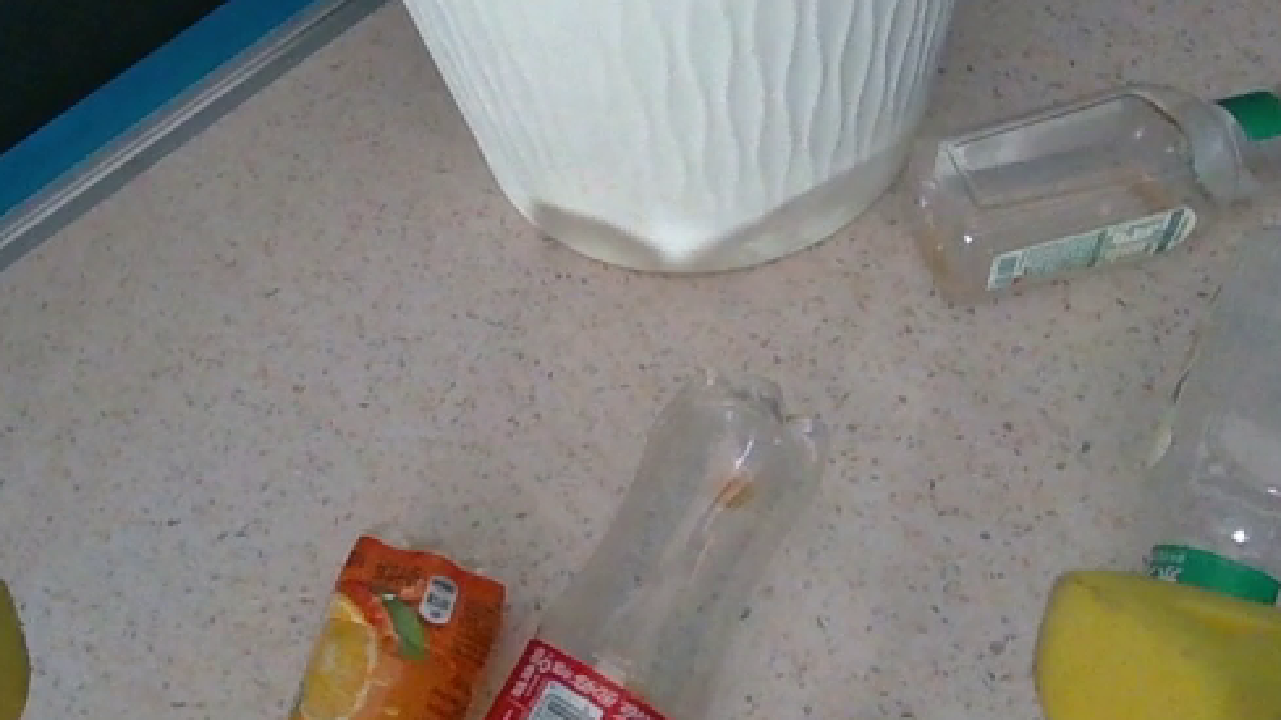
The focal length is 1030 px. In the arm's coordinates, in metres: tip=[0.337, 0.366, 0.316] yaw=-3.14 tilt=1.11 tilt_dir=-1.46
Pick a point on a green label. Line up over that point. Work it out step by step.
Green label: pixel (1261, 116)
Where the gripper would land: below the picture
Error right in the picture ≈ 0.235 m
Error up in the picture ≈ 0.242 m
Picture right, in the arm's axes = (cos(yaw), sin(yaw)) = (cos(-3.14), sin(-3.14)) = (-1.000, -0.002)
Picture up, in the arm's axes = (-sin(yaw), cos(yaw)) = (0.002, -1.000)
Move = error right · picture right + error up · picture up = 0.235 · (-1.000, -0.002) + 0.242 · (0.002, -1.000) = (-0.235, -0.242) m
Goal = tip + move = (0.337, 0.366) + (-0.235, -0.242) = (0.102, 0.124) m
Length of the move = √((-0.235)² + (-0.242)²) = 0.337 m
Lined up before the move (within 0.02 m)? 0.337 ≥ 0.02, so no
